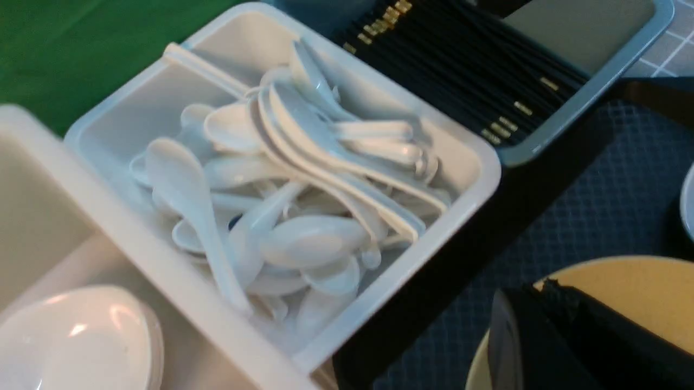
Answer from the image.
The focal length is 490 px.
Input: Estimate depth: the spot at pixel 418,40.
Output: 21.2 inches or so.
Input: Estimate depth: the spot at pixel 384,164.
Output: 15.0 inches or so.
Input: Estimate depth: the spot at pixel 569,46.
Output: 19.0 inches or so.
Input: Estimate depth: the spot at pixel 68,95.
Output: 16.4 inches or so.
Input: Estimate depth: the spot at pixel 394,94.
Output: 15.7 inches or so.
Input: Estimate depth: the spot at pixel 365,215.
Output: 14.4 inches or so.
